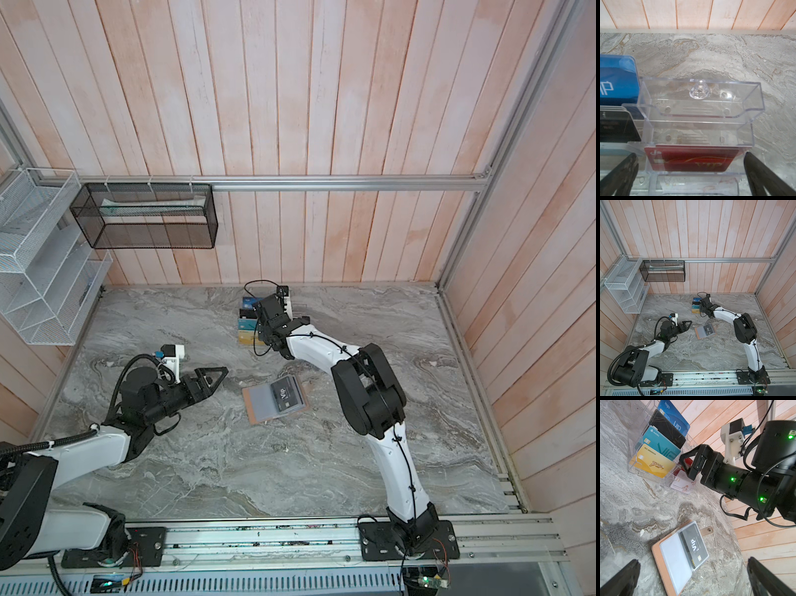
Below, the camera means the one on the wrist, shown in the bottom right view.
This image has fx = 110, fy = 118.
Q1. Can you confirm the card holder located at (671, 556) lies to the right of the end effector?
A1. no

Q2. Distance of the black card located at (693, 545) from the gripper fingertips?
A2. roughly 18.7 cm

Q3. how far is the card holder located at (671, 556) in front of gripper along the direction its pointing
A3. Close to 8.9 cm.

